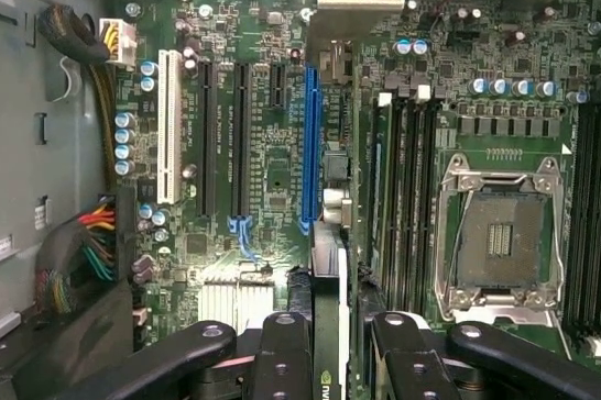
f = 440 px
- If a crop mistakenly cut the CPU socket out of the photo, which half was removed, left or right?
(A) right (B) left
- (A) right
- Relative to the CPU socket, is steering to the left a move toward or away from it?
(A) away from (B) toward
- (A) away from
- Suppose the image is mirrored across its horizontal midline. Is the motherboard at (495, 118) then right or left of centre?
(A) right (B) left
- (A) right
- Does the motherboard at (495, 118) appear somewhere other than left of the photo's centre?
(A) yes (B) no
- (A) yes
